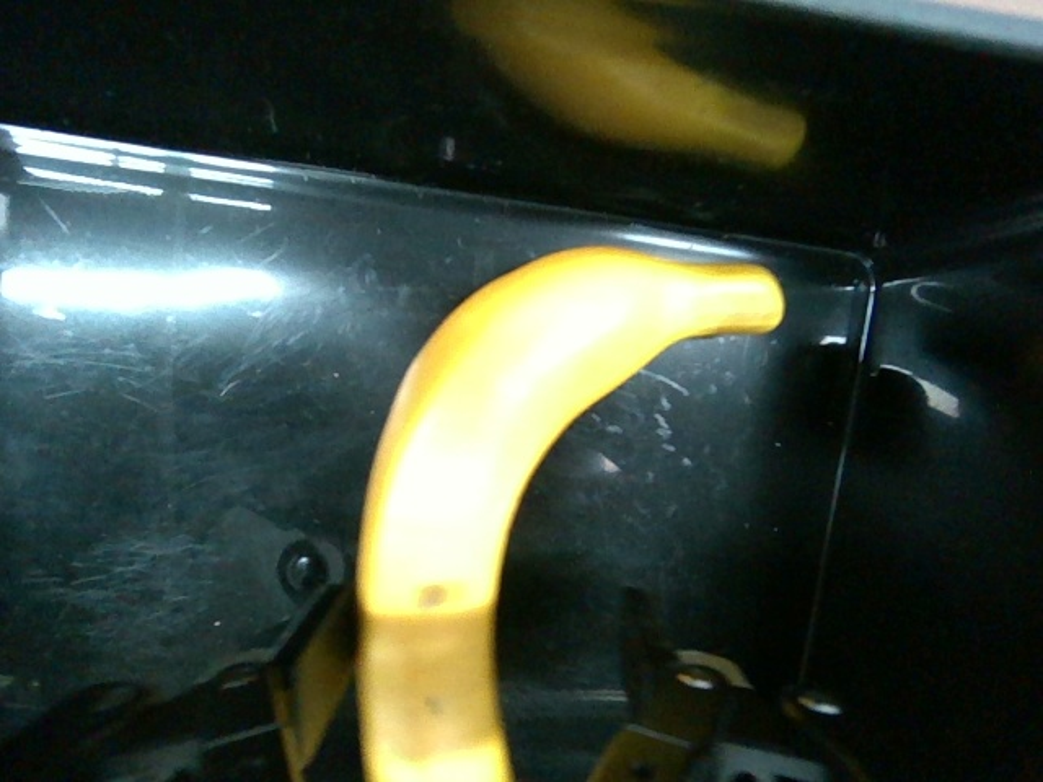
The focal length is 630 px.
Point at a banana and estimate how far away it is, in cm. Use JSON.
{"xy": [489, 440], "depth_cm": 14.1}
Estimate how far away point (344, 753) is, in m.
0.183
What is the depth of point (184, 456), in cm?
17.2
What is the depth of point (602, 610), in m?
0.183
